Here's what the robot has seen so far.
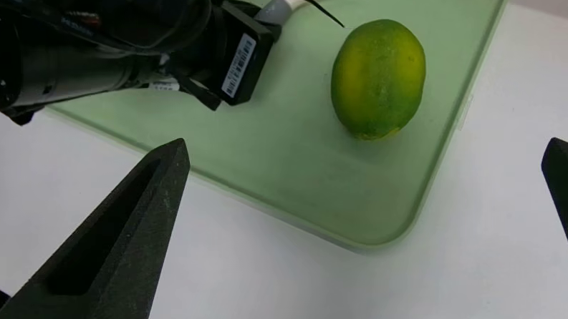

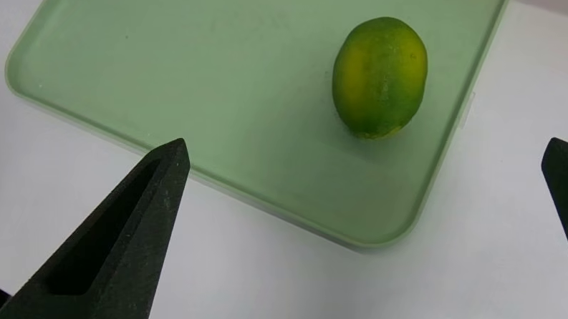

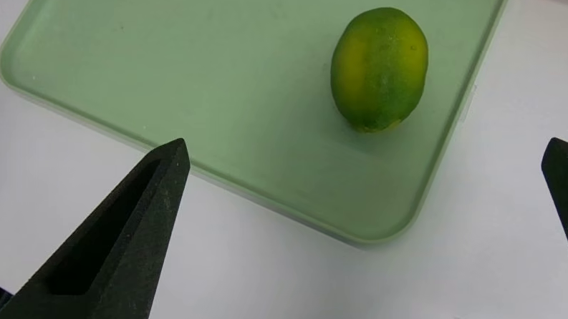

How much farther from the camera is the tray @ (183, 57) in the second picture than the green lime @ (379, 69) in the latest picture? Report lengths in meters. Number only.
0.107
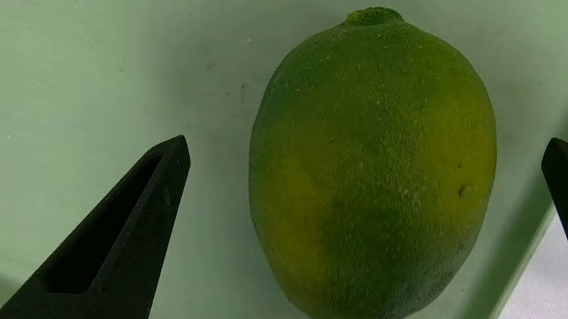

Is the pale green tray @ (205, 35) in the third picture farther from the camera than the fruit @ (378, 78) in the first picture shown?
Yes.
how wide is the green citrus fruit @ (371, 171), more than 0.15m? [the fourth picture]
No.
